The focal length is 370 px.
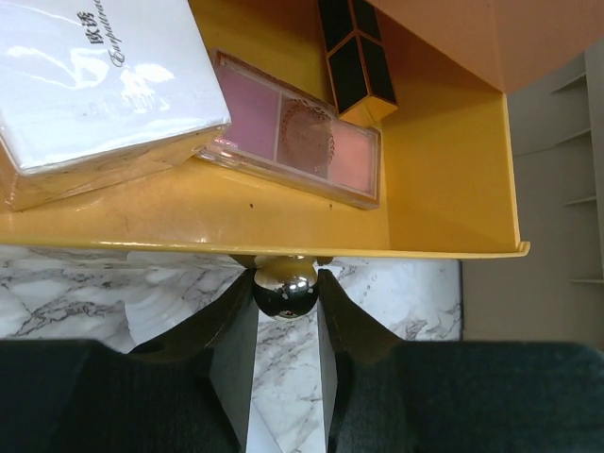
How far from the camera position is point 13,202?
111 mm

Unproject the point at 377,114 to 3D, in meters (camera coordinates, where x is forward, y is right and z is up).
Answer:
(0.208, 0.041, 0.066)

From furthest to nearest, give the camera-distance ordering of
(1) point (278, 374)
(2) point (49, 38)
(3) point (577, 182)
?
(3) point (577, 182)
(1) point (278, 374)
(2) point (49, 38)

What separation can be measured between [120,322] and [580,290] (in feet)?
1.289

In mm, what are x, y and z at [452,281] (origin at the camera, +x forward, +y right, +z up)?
(452, 181, -62)

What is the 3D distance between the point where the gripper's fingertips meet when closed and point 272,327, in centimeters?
14.8

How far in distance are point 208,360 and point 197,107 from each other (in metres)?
0.079

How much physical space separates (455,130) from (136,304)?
19.7 centimetres

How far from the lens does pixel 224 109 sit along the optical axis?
11.9cm

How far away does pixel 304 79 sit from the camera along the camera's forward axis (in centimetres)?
20.2

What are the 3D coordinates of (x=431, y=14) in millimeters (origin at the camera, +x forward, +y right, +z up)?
(122, 42, 72)

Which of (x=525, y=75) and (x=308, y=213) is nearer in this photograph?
(x=525, y=75)

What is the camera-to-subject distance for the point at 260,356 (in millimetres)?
276

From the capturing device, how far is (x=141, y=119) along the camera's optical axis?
0.336ft

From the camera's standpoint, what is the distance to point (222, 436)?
7.8cm

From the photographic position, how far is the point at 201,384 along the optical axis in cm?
6.2

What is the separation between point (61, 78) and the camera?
0.302 feet

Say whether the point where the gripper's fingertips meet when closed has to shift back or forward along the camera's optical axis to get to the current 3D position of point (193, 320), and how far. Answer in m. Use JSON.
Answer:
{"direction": "back", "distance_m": 0.057}

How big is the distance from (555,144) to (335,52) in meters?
0.293

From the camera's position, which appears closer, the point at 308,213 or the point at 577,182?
the point at 308,213

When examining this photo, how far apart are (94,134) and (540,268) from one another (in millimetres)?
417

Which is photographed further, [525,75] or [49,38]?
[525,75]

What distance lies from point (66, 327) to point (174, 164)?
12.4 cm

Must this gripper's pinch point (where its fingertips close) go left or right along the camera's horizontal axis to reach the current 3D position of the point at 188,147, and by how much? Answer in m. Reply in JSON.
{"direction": "left", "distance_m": 0.034}

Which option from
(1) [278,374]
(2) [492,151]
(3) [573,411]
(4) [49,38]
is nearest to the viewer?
(3) [573,411]

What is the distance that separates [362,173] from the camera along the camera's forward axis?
0.212 metres

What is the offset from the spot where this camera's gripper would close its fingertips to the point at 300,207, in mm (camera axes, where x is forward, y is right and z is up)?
(44, 4, 31)
